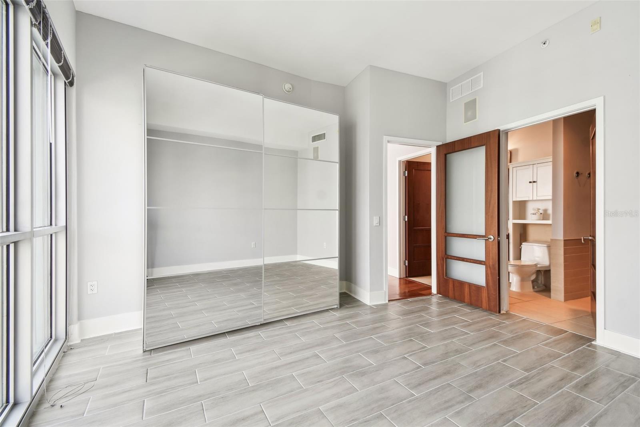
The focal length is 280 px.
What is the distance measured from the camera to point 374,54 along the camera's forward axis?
3.64 meters

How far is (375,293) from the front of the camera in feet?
12.8

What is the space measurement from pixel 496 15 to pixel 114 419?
468 cm

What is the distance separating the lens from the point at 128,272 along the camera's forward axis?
3.00 m

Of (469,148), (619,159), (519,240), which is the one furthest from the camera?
(519,240)

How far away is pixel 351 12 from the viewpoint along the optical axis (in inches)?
113

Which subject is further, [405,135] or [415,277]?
[415,277]

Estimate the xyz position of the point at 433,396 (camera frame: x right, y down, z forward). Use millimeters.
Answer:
(775, 1246, 1897)

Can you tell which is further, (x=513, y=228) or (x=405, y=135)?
(x=513, y=228)

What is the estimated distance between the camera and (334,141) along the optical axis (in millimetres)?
3830

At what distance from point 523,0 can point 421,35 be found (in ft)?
3.13

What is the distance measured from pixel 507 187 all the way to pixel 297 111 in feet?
9.51

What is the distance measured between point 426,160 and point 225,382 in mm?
5232

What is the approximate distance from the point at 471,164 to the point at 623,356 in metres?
2.50

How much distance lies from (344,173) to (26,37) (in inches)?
139

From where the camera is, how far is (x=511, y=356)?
2.43 metres

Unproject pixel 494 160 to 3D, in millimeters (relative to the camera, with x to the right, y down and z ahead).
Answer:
(2199, -663, 3512)

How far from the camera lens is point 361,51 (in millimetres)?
3553

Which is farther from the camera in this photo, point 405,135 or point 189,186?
point 405,135

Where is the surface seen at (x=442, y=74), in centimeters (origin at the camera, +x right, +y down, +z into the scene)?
(182, -207, 415)

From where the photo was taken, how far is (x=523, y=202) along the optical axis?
539 cm

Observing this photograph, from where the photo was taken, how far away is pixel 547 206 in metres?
5.00

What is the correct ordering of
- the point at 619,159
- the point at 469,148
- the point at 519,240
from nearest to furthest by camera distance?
the point at 619,159 < the point at 469,148 < the point at 519,240
